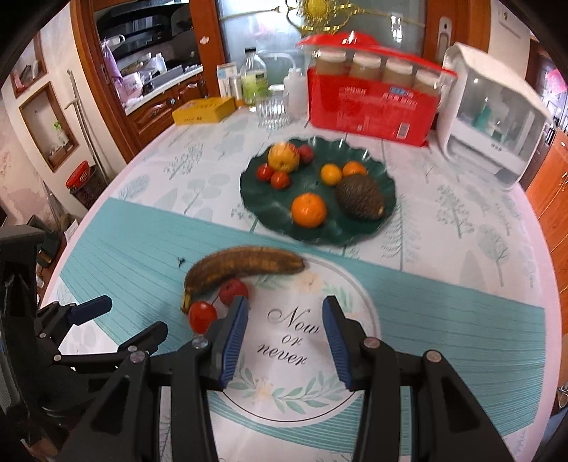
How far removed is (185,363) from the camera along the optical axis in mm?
64

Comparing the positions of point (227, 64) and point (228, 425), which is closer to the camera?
point (228, 425)

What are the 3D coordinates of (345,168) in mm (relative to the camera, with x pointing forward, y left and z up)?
(315, -94, 119)

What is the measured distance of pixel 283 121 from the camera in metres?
0.46

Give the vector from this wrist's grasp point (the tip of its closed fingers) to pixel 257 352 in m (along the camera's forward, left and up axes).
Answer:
(0.081, 0.030, -0.079)

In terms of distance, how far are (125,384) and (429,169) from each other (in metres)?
0.52

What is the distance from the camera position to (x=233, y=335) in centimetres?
8.5

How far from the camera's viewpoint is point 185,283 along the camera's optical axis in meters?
0.24

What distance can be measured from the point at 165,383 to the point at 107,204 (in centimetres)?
50.2

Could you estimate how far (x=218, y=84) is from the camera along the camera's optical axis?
549mm

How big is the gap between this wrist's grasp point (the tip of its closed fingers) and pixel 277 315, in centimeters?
11.2

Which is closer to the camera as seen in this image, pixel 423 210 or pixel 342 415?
pixel 342 415

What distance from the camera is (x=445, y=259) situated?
0.822 ft

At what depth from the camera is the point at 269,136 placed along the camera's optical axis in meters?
0.44

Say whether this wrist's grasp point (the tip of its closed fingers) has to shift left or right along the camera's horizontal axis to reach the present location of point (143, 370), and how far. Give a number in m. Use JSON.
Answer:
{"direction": "left", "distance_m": 0.052}

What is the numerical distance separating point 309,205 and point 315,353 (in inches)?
6.83

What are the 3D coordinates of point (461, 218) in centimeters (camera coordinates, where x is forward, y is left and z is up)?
(28.8, -31.2, 4.7)

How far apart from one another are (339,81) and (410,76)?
14.8 centimetres

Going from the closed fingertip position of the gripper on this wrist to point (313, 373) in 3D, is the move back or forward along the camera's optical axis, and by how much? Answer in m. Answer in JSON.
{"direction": "forward", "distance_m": 0.065}

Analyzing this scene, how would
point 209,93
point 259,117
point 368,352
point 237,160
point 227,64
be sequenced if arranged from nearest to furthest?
point 368,352
point 237,160
point 259,117
point 227,64
point 209,93

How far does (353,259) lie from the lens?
264 mm

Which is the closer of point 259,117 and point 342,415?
point 342,415

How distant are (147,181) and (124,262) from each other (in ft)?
0.68

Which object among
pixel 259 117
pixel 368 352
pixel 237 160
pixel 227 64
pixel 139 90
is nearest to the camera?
pixel 368 352

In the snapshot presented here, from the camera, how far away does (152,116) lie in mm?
1083

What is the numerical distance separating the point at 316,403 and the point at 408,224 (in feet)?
0.89

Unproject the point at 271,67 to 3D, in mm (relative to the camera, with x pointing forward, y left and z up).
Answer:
(464, 38, 500)
